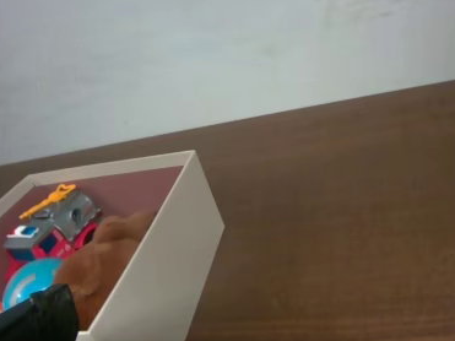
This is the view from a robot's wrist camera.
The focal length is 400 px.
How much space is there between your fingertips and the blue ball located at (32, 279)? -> The blue ball located at (32, 279) sits 28.1 cm from the gripper's fingertips.
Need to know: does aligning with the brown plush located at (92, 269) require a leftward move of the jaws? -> yes
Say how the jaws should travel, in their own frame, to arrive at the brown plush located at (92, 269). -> In the end effector's own frame, reaching the brown plush located at (92, 269) takes a move of 12.3 cm to the left, 11.3 cm down and 14.7 cm forward.
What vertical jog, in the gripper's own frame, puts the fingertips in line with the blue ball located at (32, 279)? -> In the tool frame, the vertical correction needed to align with the blue ball located at (32, 279) is 13.8 cm down.
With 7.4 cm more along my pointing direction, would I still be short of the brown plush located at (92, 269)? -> yes
